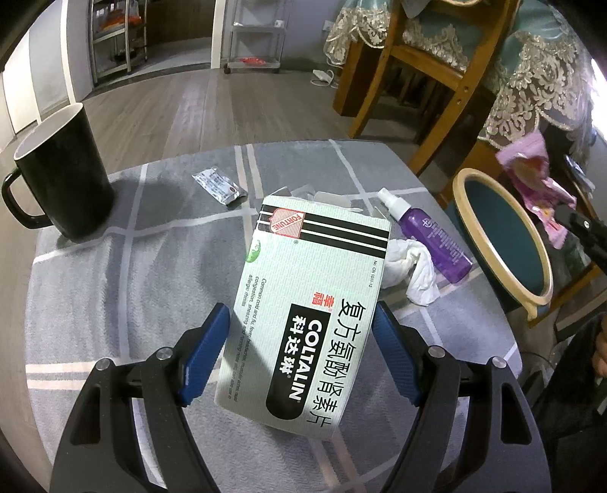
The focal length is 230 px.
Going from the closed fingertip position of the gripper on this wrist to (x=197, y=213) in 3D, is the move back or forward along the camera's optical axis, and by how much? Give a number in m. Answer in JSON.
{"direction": "forward", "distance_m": 0.068}

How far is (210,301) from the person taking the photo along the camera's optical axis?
0.16 metres

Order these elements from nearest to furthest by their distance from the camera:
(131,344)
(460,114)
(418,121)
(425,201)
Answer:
(131,344)
(425,201)
(460,114)
(418,121)

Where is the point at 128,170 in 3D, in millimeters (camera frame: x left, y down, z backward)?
(205, -93, -210)

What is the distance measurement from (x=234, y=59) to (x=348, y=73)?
875mm

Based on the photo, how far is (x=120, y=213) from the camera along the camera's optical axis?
7.00 inches

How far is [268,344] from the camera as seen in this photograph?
0.342 feet

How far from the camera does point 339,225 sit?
0.385 feet

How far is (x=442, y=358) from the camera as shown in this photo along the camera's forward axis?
65 millimetres

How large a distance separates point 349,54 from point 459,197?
2.742 ft

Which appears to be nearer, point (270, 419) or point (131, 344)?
point (270, 419)

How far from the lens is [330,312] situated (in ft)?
0.35

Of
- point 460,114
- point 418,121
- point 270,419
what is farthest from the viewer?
point 418,121

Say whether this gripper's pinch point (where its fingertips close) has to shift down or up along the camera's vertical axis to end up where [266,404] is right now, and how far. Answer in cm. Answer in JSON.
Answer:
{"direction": "down", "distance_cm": 4.2}

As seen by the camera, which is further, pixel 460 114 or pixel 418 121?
pixel 418 121

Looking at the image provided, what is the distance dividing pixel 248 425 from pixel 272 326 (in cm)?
8.0

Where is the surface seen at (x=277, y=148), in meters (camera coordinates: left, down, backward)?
(0.029, -0.124, -0.271)

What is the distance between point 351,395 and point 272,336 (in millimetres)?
86

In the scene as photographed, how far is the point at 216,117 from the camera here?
73.3 centimetres

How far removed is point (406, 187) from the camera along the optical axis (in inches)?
10.91

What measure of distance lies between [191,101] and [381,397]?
1144 mm

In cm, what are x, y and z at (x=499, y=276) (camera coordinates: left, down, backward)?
(-23.0, 3.3, -19.6)

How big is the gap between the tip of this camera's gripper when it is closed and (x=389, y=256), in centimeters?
10.5

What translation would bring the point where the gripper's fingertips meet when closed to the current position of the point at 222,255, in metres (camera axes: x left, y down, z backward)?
(0.063, -0.029, -0.052)

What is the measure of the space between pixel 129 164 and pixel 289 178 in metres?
0.62

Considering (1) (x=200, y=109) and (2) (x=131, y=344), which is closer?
(2) (x=131, y=344)

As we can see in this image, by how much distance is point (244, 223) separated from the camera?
20.3cm
